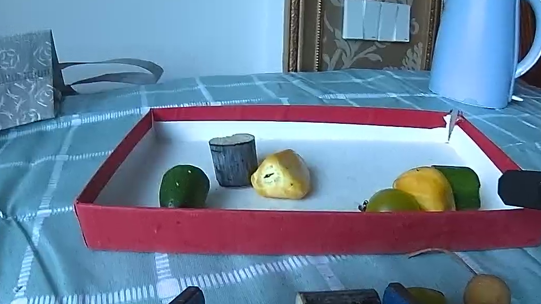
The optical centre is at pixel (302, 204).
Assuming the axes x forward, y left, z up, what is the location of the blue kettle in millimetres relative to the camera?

(549, -307, 260)

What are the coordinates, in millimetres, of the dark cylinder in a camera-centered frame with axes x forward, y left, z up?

(286, 44, 29)

